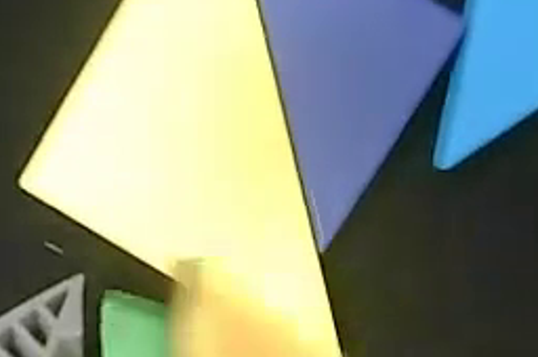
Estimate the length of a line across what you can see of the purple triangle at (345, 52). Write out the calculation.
Real size ≈ 3.2 cm
Edge pixels: (276, 69), (460, 24)
Size in the image = √((460 − 276)² + (69 − 24)²) = 189 px
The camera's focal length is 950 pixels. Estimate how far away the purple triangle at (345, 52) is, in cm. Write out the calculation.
Distance from the camera = focal length × real size ÷ size in the image = 950 × 3.2 ÷ 189 = 16.1 cm
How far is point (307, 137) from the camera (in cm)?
16.8
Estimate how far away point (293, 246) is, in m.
0.173
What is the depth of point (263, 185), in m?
0.172
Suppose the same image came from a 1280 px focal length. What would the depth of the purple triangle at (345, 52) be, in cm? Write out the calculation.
Distance from the camera = focal length × real size ÷ size in the image = 1280 × 3.2 ÷ 189 = 21.7 cm
